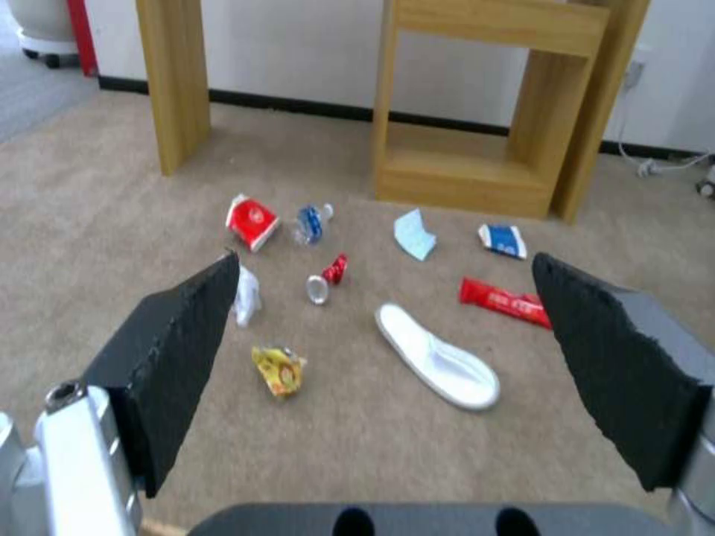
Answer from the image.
The camera sees point <282, 80> at a depth of 1612 mm.
Taking point <27, 309> as the reference, point <83, 148> is farther away by 493 mm.
The camera is separated from point <386, 77> by 1000 mm.
Seen from the camera, of point <109, 58> and point <500, 224> the further one is point <109, 58>.
Measured from the camera, point <354, 421> is 607 mm away.
The estimated distance from point <500, 224> to point <354, 421> is 761 mm.
